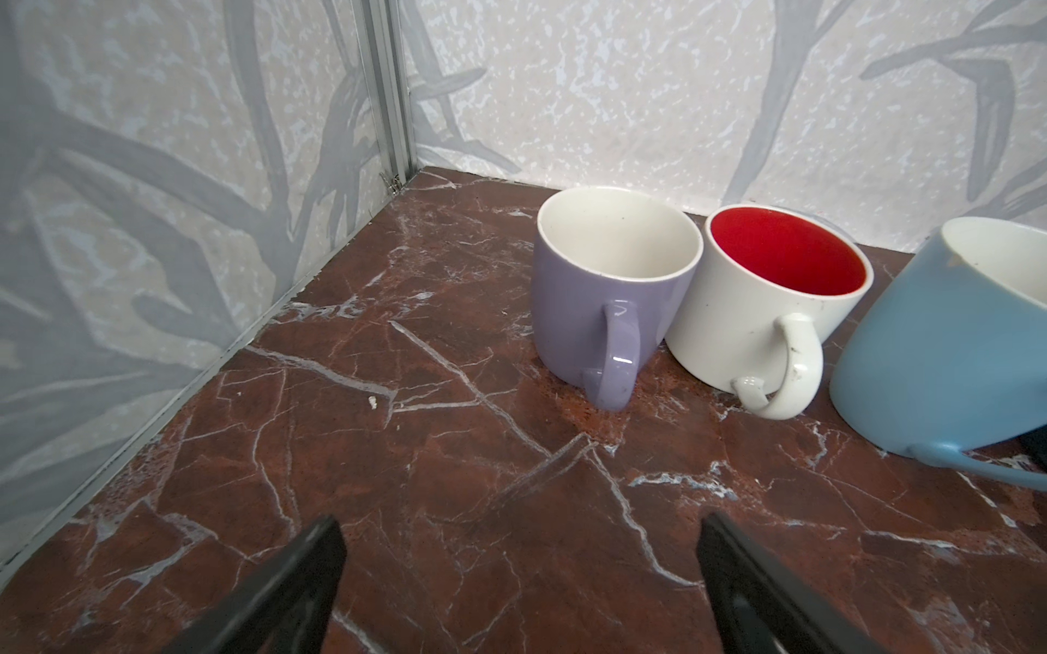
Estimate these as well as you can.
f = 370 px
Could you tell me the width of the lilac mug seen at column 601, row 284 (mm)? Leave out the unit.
78
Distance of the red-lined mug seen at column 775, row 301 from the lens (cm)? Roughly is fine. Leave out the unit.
18
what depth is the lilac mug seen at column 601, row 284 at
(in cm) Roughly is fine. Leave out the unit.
17
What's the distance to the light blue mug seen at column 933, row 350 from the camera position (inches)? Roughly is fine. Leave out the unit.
7
